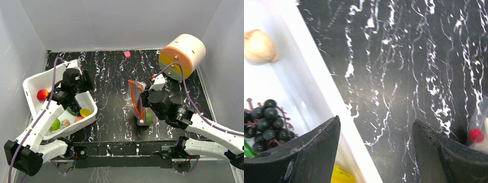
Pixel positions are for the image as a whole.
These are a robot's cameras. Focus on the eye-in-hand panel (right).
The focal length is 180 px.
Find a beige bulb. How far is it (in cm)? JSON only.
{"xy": [258, 45], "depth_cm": 26.6}
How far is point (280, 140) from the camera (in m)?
0.269
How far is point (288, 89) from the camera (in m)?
0.308
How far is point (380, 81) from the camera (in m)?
0.364
